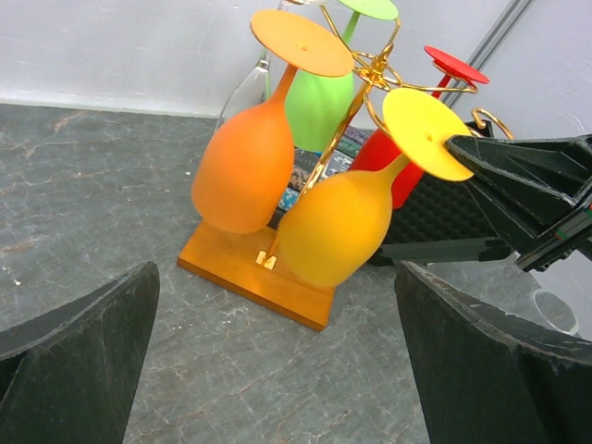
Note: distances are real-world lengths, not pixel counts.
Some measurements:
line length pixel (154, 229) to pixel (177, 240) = 35 mm
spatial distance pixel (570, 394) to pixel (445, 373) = 47 mm
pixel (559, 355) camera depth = 68 mm
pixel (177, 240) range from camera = 545 mm
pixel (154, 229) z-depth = 544 mm
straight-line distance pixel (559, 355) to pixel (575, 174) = 233 mm
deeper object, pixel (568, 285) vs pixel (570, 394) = pixel (568, 285)
